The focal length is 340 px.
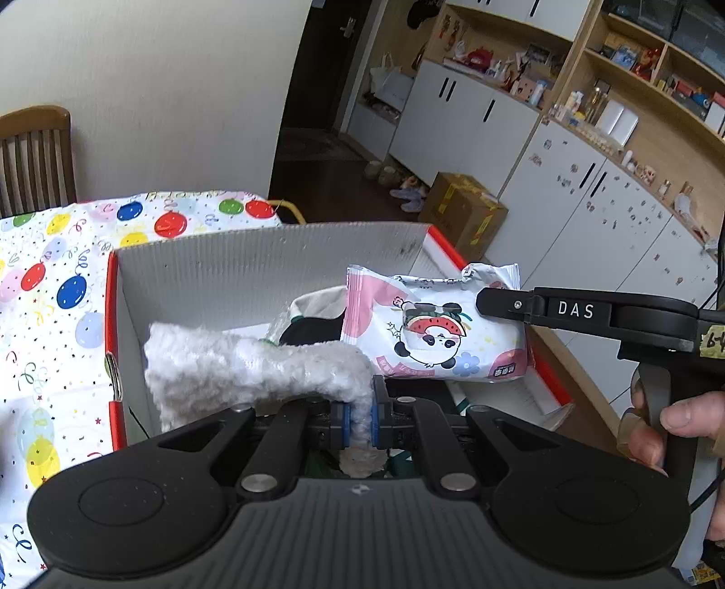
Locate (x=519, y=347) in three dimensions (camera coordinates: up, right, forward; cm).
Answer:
(-2.8, 10.0, 19.4)

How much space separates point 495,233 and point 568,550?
70.59 inches

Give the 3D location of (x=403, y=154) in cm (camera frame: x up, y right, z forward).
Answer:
(100.5, 29.9, 215.2)

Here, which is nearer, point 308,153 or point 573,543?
point 573,543

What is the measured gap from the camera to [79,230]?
29.9 centimetres

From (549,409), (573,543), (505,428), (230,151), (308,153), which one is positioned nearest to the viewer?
(573,543)

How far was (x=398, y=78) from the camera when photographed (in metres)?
2.15

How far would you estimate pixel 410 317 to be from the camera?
201 millimetres

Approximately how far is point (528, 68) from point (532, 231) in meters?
1.07

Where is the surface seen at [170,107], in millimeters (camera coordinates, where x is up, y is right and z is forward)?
(590, -571, 785)

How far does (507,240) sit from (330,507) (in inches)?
70.78

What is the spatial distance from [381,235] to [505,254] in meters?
1.58

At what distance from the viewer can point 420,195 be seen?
84.36 inches

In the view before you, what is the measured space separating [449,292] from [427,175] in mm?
2004

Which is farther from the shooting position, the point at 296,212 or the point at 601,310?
the point at 296,212

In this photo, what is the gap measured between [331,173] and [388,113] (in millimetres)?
681

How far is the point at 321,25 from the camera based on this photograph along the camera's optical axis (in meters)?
1.92

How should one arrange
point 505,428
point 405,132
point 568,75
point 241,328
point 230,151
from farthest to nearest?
point 405,132 > point 568,75 > point 230,151 > point 241,328 > point 505,428

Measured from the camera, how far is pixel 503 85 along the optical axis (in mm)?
1617

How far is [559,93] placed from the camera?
1.19 meters

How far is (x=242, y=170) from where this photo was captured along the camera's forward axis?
1098mm

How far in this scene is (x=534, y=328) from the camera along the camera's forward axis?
1585mm
